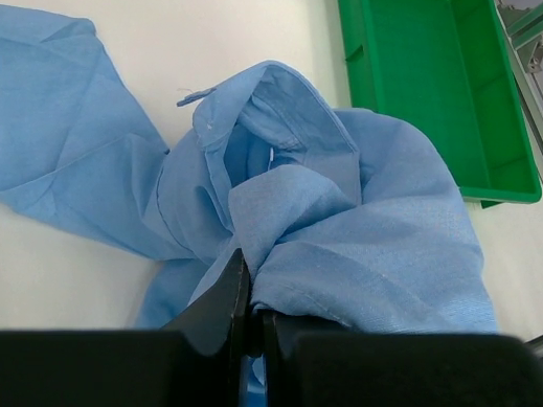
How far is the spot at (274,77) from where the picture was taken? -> 21 centimetres
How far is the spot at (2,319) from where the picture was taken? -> 30 centimetres
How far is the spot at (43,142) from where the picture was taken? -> 35 centimetres
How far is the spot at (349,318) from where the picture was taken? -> 9 centimetres
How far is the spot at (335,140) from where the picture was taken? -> 20 centimetres
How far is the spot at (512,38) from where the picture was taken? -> 63 centimetres
